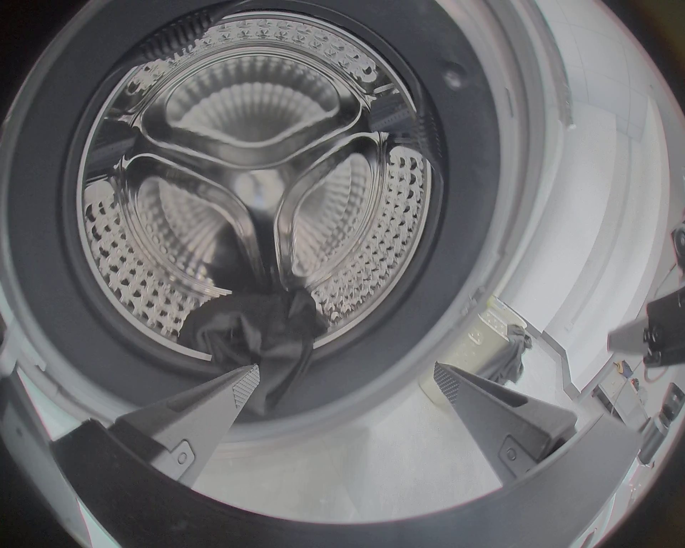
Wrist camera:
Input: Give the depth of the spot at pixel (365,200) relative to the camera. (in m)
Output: 0.384 meters.
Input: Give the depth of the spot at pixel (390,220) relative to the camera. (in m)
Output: 0.352 meters.
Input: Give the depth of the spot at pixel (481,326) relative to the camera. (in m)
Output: 0.421 meters.
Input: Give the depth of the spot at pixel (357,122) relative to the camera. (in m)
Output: 0.276 meters.
